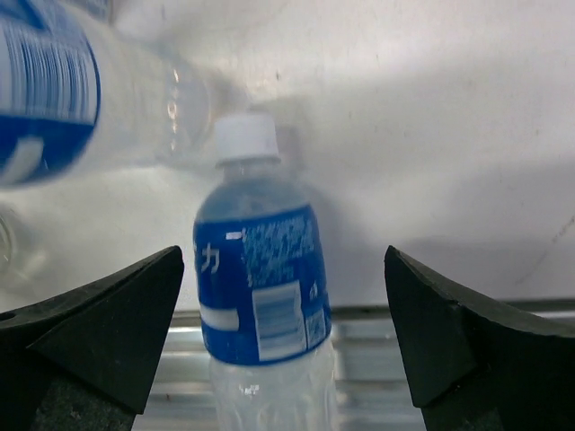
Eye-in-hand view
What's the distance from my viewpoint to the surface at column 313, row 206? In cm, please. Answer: Maybe 20.6 centimetres.
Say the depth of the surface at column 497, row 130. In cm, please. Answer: It's roughly 18.3 centimetres from the lens.
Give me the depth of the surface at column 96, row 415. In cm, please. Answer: Somewhere near 8.8 centimetres.
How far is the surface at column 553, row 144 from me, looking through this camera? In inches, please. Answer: I'd say 7.1 inches.
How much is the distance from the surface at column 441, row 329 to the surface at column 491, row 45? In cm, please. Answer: ~15.5 centimetres
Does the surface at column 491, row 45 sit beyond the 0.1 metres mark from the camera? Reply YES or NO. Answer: YES
